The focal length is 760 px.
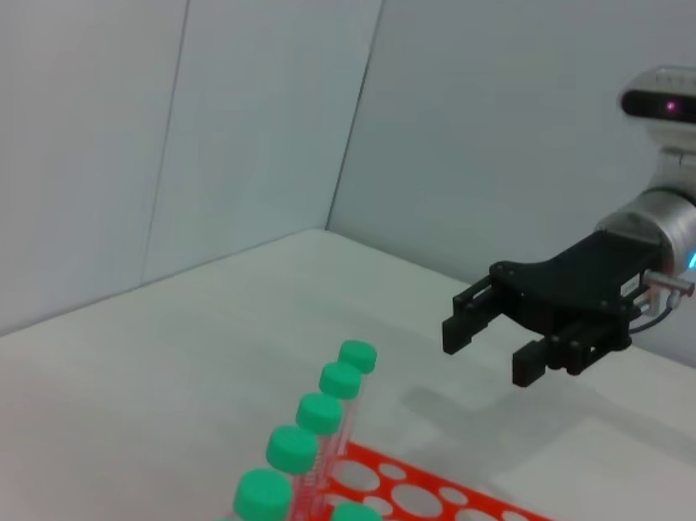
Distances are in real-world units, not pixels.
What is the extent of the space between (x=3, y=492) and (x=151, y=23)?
1.146 ft

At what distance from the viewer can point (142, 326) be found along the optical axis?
0.631 metres

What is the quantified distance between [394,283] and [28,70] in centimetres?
50.7

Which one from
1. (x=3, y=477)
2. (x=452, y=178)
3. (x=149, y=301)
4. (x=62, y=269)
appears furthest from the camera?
(x=452, y=178)

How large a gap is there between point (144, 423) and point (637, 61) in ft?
2.147

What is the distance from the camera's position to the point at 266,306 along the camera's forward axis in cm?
73.7

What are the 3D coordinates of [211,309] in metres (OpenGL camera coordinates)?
(-0.125, -0.045, -0.695)

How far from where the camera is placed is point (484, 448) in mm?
593

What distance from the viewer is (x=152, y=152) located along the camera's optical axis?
63.8cm

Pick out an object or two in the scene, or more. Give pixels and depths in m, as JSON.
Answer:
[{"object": "tube caps", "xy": [320, 413], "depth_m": 0.352}]

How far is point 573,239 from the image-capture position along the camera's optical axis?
0.918 meters

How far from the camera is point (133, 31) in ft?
1.848

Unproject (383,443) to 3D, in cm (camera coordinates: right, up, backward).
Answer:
(2.6, -13.5, -56.1)

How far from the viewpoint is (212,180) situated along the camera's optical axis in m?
0.739

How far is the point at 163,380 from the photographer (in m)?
0.560

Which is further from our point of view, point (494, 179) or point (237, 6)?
point (494, 179)

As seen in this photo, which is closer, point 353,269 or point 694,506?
point 694,506

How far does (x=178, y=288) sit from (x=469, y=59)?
17.72 inches
